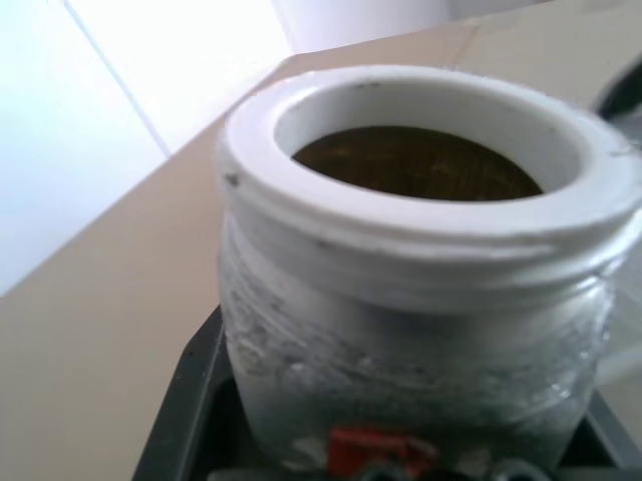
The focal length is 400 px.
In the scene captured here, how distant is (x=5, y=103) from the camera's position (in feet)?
1.49

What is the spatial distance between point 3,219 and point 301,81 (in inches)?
21.18

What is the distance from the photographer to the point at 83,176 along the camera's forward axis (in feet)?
1.71

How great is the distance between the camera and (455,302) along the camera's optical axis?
2.11 inches

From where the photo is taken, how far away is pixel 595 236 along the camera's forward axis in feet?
0.17

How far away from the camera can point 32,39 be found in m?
0.47

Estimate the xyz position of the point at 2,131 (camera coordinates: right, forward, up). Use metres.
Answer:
(-0.372, 0.453, 0.128)

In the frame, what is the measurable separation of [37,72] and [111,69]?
9.4cm

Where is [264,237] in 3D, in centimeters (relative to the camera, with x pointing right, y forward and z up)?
(-0.8, 5.7, 0.0)

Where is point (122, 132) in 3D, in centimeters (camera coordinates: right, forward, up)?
(-28.6, 56.2, 15.6)

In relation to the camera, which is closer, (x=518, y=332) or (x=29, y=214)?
(x=518, y=332)

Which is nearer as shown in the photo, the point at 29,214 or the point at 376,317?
the point at 376,317

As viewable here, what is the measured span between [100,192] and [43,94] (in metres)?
0.14

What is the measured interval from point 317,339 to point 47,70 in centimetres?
59.2

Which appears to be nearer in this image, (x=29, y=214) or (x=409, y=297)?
(x=409, y=297)

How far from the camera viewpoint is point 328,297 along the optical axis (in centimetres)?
5.6

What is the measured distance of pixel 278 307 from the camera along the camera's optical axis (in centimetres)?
6.0

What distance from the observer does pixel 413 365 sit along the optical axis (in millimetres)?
56

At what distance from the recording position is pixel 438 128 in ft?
0.22

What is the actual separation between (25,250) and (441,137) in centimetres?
55.6

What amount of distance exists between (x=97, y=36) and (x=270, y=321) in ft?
2.05
